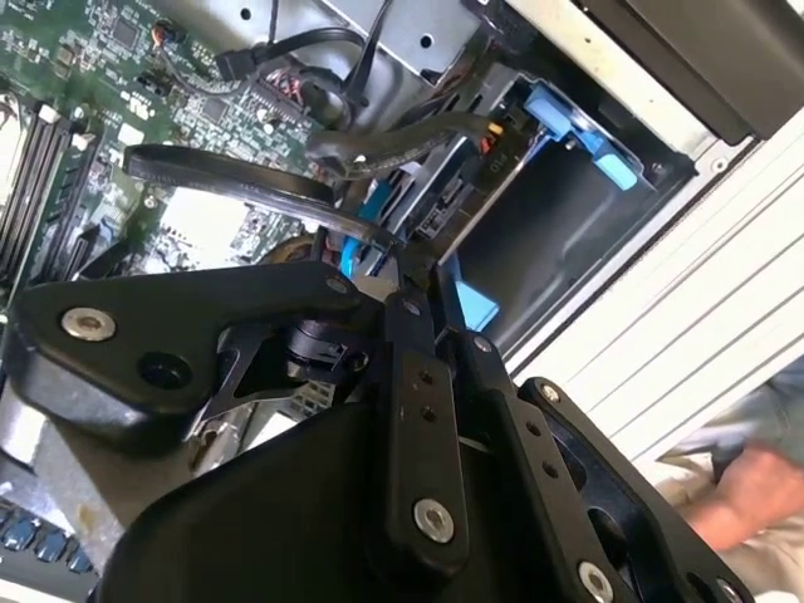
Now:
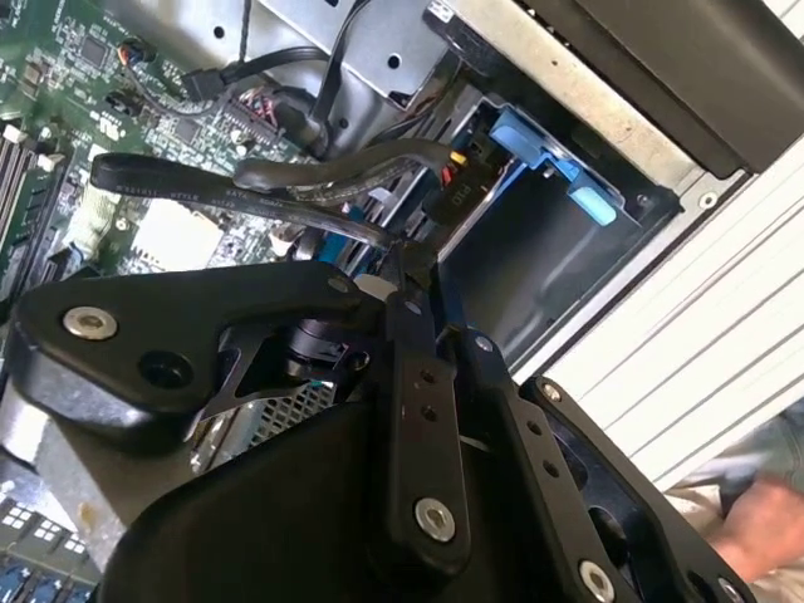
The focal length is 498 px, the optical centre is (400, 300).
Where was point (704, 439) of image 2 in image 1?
[700, 403]
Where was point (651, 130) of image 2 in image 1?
[671, 101]
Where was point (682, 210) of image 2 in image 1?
[697, 174]
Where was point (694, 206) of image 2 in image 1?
[707, 170]
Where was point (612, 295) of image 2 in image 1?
[632, 254]
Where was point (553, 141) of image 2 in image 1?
[580, 113]
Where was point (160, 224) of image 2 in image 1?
[187, 201]
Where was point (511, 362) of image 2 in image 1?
[534, 321]
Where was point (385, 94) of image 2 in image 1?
[417, 72]
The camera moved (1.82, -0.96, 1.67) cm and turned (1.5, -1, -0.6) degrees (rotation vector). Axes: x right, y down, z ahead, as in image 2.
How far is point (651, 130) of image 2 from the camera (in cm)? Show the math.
Same point in image 1: (671, 101)
Lens distortion: small
Without the rotation = (671, 101) rotated by (-1.5, 1, 0.6) degrees = (682, 117)
Parallax in x = 682 - 651 = 31 px
Pixels from centre = 682 - 400 = 282 px
Depth = (focal length * move right - pixels from centre * move ahead) / parallax = (498 * 1.82 - 282 * 1.67) / 31 = (906.36 - 470.94) / 31 = 435.42 / 31 = 14.0 cm
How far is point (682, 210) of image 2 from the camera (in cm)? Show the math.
Same point in image 1: (697, 174)
Lens distortion: small
Without the rotation = (697, 174) rotated by (-1.5, 1, 0.6) degrees = (708, 190)
Parallax in x = 708 - 682 = 26 px
Pixels from centre = 708 - 400 = 308 px
Depth = (focal length * move right - pixels from centre * move ahead) / parallax = (498 * 1.82 - 308 * 1.67) / 26 = (906.36 - 514.36) / 26 = 392 / 26 = 15.1 cm
